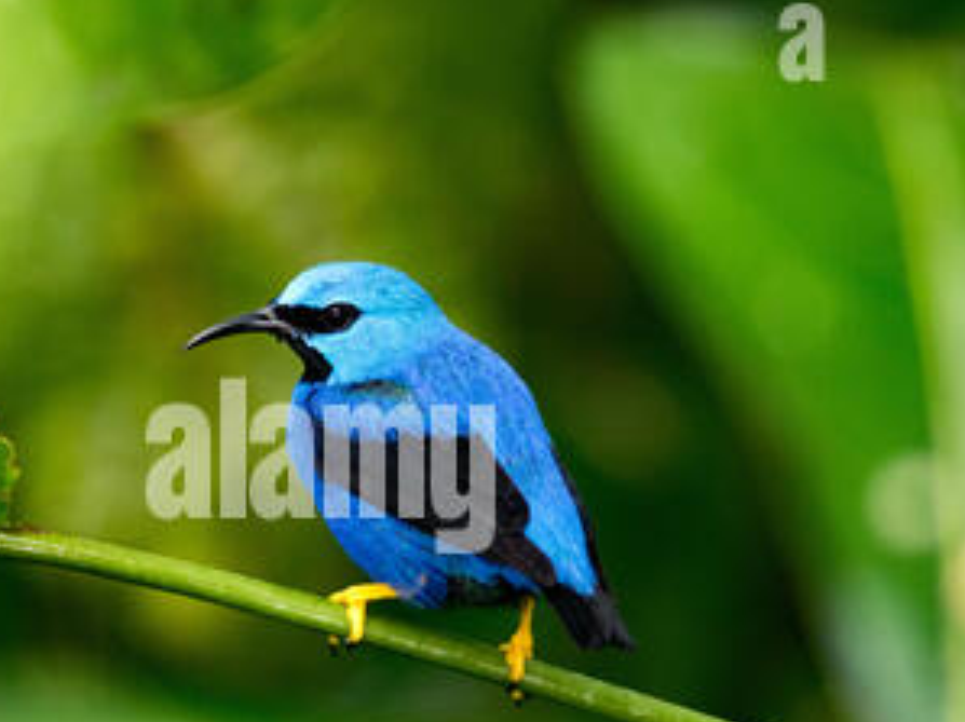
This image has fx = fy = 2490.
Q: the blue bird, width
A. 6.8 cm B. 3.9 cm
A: B
